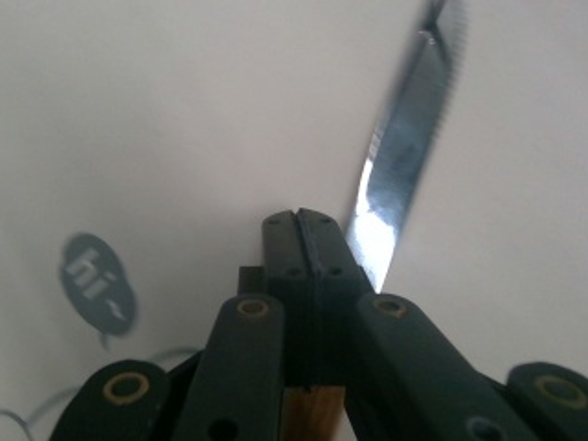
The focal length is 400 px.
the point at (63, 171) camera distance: 11.5 cm
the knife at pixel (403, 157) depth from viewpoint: 11.9 cm
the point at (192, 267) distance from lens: 11.3 cm
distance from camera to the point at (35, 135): 11.6 cm
